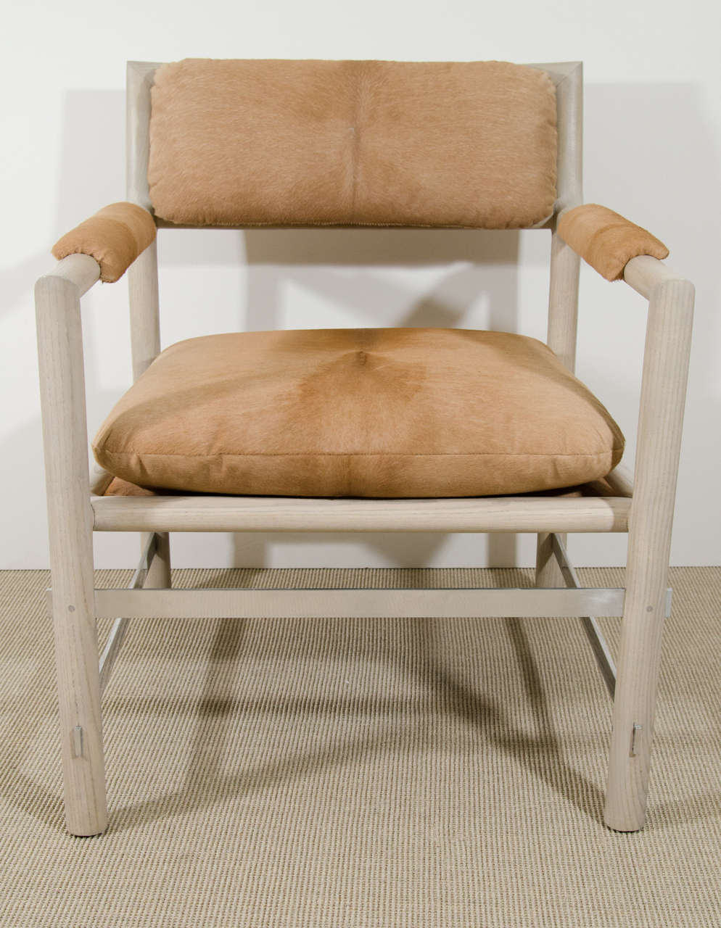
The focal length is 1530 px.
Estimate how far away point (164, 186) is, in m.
1.838
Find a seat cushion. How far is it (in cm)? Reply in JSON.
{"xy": [360, 417], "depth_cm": 154.2}
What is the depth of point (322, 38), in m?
2.016
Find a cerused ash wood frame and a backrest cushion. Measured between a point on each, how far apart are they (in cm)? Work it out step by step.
Cerused ash wood frame: at (286, 513), depth: about 155.2 cm
Backrest cushion: at (354, 142), depth: about 183.4 cm
Gap in the image plane: about 44.2 cm
Depth gap = 183.4 - 155.2 = 28.2 cm
Total distance = sqrt(gap in the image plane^2 + depth gap^2) = sqrt(44.2^2 + 28.2^2) = 52.4 cm
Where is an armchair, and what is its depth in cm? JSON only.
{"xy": [325, 478], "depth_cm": 153.5}
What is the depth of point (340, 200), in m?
1.850
